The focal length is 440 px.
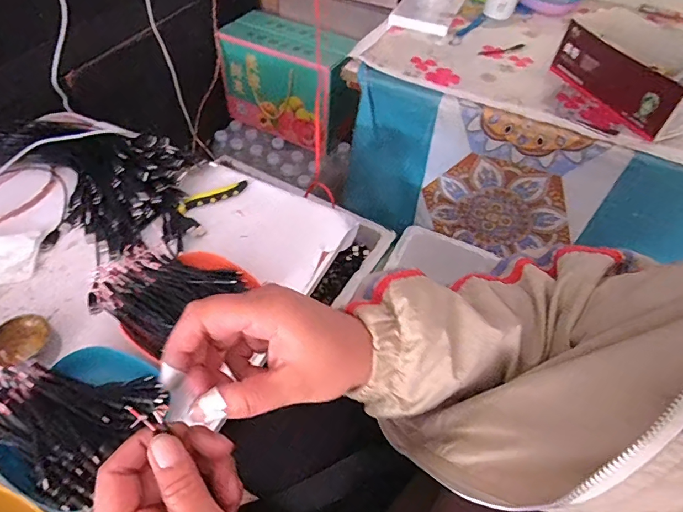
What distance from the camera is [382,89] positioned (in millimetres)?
817

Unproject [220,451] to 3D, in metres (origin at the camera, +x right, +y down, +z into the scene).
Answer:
(-0.069, 0.111, 0.247)

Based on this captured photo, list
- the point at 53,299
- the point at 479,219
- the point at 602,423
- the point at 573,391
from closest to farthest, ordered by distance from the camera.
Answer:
the point at 602,423, the point at 573,391, the point at 53,299, the point at 479,219

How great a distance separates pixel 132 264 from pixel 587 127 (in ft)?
2.404

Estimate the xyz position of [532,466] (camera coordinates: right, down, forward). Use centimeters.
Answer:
(10.3, 11.4, 24.1)

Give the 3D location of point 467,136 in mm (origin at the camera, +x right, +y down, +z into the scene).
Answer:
(226, -216, 805)

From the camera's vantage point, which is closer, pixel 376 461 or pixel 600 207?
pixel 376 461

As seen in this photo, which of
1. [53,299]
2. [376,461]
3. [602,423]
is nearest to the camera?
[602,423]

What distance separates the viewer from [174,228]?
585 mm

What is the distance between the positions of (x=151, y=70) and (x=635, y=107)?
936 mm

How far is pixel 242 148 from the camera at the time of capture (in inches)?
46.61

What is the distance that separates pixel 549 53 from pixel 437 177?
31.5 cm

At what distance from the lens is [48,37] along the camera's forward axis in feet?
2.250

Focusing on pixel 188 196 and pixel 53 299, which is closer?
pixel 53 299

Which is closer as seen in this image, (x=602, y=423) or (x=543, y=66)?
(x=602, y=423)

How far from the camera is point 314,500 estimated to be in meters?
0.468

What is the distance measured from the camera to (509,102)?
780 mm

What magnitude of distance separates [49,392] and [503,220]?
31.99 inches

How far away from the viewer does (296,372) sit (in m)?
0.254

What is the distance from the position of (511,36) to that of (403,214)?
0.434m

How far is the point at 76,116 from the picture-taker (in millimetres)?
746

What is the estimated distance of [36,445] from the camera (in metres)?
0.370

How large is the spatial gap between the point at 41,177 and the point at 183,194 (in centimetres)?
22.7
